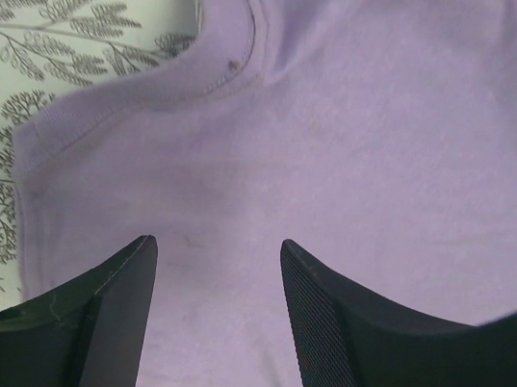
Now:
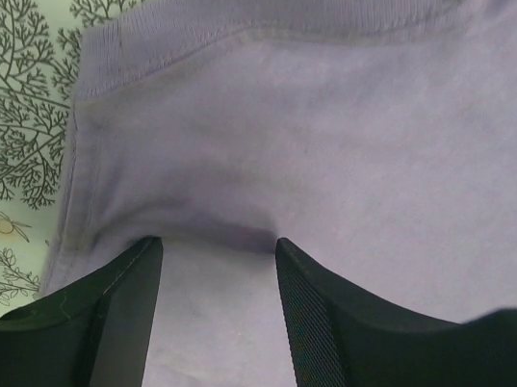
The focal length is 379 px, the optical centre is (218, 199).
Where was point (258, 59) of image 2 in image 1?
[145, 121]
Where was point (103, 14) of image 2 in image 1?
[26, 113]
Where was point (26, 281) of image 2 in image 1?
hidden
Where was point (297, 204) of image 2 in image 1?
[211, 222]
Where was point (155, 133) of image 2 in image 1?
[83, 188]
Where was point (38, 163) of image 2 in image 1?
[0, 227]
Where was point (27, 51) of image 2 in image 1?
out of view
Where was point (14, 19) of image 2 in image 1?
out of view
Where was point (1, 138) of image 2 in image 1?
out of view
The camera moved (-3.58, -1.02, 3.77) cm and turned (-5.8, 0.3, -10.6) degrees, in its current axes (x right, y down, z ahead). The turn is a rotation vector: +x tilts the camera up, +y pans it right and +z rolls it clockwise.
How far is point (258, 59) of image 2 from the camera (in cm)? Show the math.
Match in image 1: (145, 121)
Lens distortion: small
Without the rotation = (145, 121) rotated by (5.8, -0.3, 10.6) degrees = (161, 67)
Disparity in x = 161 - 258 = -97 px
Pixels from centre = 161 - 218 = -57 px
Depth = (focal length * move right - pixels from centre * move ahead) / disparity = (379 * (-3.58) - (-57) * 3.77) / (-97) = (-1356.82 - (-214.89)) / (-97) = -1141.93 / (-97) = 11.8 cm
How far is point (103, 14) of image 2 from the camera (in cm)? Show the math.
Match in image 1: (26, 113)
Lens distortion: small
Without the rotation = (26, 113) rotated by (5.8, -0.3, 10.6) degrees = (40, 36)
Disparity in x = 40 - 103 = -63 px
Pixels from centre = 40 - 218 = -178 px
Depth = (focal length * move right - pixels from centre * move ahead) / disparity = (379 * (-3.58) - (-178) * 3.77) / (-63) = (-1356.82 - (-671.06)) / (-63) = -685.76 / (-63) = 10.9 cm
